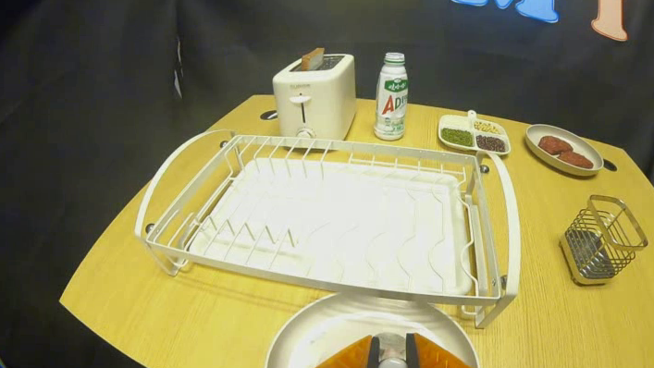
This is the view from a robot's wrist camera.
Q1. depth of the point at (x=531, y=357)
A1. 8.1 in

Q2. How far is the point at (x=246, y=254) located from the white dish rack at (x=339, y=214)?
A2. 5.6 in

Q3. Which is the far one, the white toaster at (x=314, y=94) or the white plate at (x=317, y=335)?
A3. the white toaster

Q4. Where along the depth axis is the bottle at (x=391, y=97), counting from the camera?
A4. 20.4 in

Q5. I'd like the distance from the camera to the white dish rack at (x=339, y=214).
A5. 16.5 in

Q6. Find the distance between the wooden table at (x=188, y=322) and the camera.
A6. 11.4 in

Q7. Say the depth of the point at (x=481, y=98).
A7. 32.5 in

